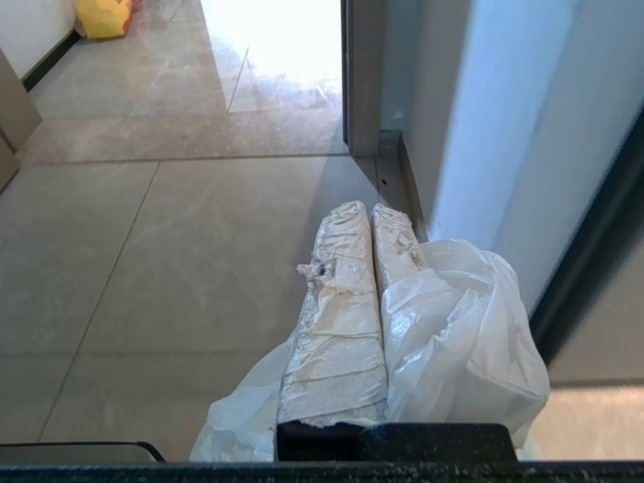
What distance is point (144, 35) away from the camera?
1.942 m

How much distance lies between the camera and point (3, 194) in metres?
1.200

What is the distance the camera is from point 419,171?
1.011 meters

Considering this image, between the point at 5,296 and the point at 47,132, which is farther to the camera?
the point at 47,132

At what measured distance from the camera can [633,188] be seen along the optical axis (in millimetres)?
455

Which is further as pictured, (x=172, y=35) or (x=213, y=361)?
(x=172, y=35)

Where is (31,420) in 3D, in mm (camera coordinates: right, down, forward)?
(-512, 316, 764)

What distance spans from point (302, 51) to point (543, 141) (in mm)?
1496

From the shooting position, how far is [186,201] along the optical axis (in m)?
1.150

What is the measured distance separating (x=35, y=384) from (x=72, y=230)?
419mm

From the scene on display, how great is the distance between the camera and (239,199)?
1145 mm

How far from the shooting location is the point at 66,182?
1.232 metres

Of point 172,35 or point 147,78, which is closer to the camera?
point 147,78

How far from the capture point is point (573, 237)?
55.2 cm

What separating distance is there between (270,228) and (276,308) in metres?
0.238

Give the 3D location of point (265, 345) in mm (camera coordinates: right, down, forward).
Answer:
(-111, 202, 847)

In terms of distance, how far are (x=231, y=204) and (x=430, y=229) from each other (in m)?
0.516
